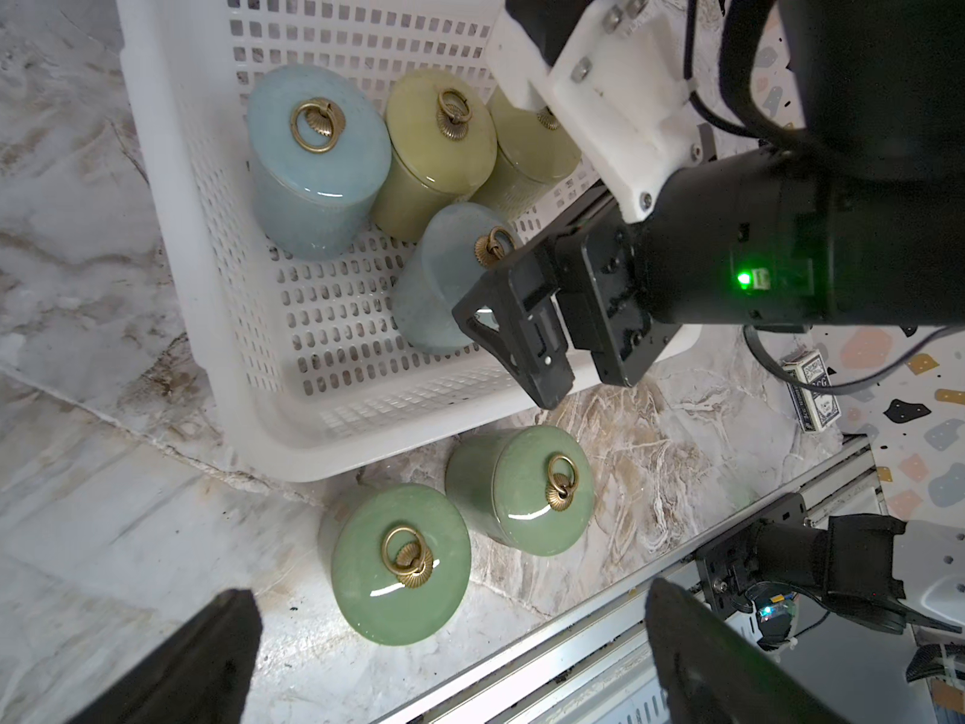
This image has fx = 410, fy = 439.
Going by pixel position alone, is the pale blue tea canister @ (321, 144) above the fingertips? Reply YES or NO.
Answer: YES
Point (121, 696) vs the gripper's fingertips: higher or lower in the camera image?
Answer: lower
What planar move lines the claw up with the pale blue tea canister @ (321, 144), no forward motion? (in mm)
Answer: left: 71, then up: 93
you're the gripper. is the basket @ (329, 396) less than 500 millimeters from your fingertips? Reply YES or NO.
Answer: YES
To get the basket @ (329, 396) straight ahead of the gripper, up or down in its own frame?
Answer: down
